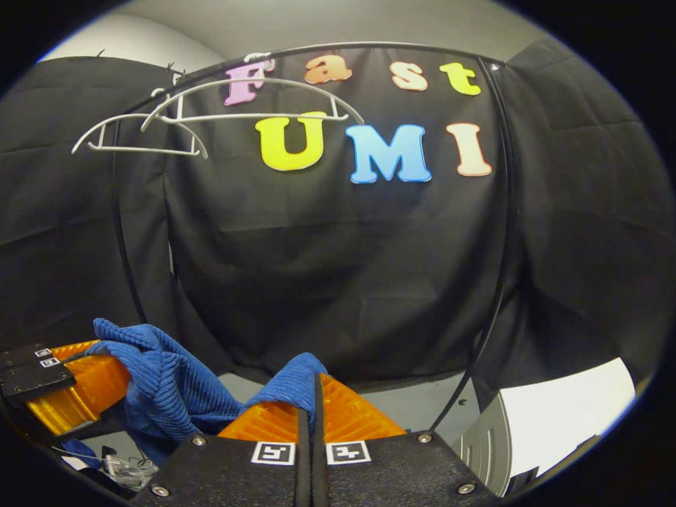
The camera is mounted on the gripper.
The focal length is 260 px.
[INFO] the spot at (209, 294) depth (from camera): 983mm
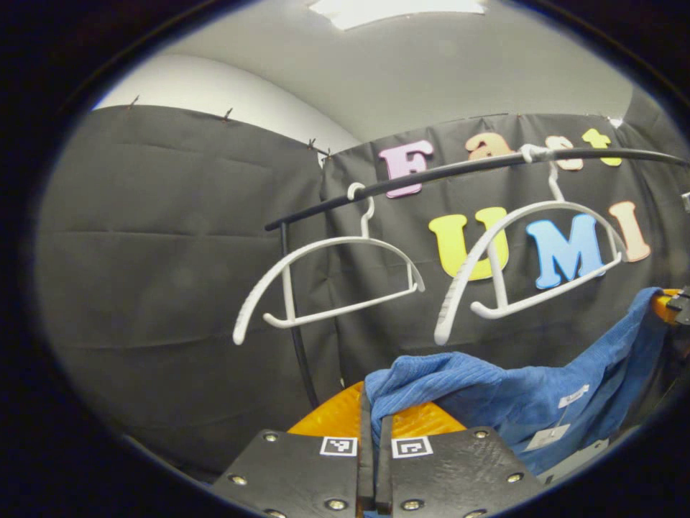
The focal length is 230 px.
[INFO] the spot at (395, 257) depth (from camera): 924mm
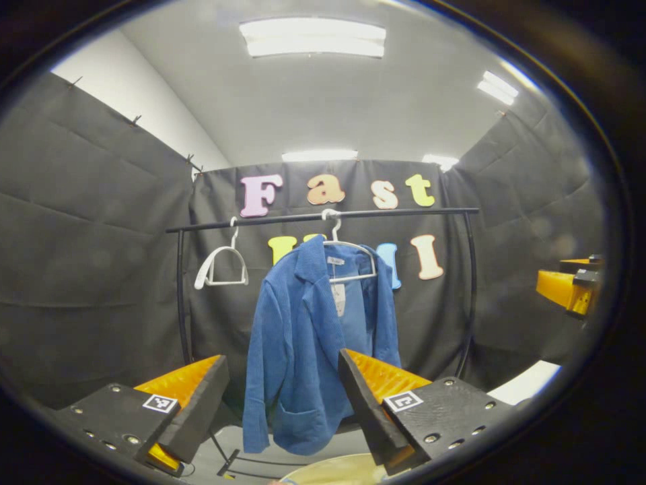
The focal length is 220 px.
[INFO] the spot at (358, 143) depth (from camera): 2648mm
